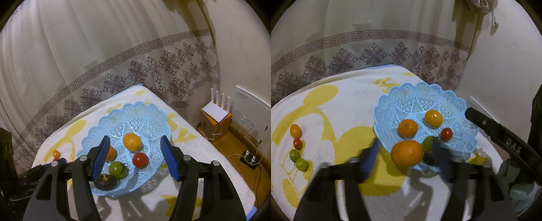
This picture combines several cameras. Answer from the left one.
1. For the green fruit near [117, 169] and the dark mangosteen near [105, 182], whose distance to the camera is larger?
The green fruit
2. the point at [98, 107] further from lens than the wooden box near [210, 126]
No
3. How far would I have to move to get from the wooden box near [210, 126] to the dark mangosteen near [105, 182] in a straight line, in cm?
Around 87.2cm
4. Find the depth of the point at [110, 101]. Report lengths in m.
Around 0.463m
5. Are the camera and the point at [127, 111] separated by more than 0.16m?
Yes
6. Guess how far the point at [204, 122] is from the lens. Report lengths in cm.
Around 77.5cm
